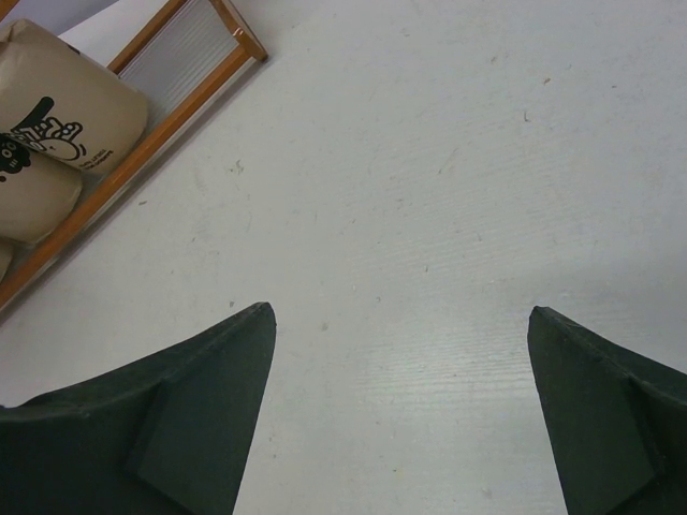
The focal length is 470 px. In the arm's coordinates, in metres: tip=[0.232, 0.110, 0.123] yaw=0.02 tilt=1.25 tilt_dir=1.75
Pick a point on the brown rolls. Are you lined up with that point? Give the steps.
Brown rolls: at (55, 97)
Going straight down, the gripper lands at: (504, 360)
Error right in the image ≈ -0.350 m
Error up in the image ≈ 0.230 m
Image right, in the arm's axes = (cos(yaw), sin(yaw)) = (cos(0.02), sin(0.02)) = (1.000, 0.020)
Image up, in the arm's axes = (-sin(yaw), cos(yaw)) = (-0.020, 1.000)
Move = error right × image right + error up × image up = -0.350 × (1.000, 0.020) + 0.230 × (-0.020, 1.000) = (-0.355, 0.223) m
New position = tip + move = (0.232, 0.110) + (-0.355, 0.223) = (-0.123, 0.333) m
Distance to move = √((-0.355)² + 0.223²) = 0.419 m
Lined up (within 0.02 m)? 0.419 ≥ 0.02, so no
